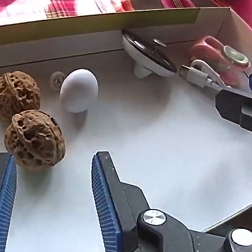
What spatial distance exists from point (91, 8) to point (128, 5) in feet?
0.124

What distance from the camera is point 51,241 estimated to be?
0.438 feet

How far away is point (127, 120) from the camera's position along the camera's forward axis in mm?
187

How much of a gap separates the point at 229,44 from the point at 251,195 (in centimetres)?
13.7

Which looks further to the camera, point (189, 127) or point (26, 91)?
point (189, 127)

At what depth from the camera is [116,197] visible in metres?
0.094

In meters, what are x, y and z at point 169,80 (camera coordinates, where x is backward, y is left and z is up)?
(-0.216, -0.033, 0.032)

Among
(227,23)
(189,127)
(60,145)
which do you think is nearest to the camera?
(60,145)

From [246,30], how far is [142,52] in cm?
10.8

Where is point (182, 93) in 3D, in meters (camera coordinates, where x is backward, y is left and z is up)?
(-0.212, -0.041, 0.022)

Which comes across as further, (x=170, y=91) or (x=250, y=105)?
(x=170, y=91)

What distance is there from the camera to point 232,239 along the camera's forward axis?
7.8cm

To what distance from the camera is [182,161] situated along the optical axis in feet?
0.589

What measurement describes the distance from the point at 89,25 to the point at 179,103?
0.081m

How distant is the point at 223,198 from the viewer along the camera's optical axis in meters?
0.171

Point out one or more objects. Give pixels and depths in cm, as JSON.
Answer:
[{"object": "white box", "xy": [149, 143], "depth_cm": 18.1}, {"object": "white ball", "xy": [79, 90], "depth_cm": 16.5}]

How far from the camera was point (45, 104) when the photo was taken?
0.581 ft

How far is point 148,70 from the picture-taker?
0.201m
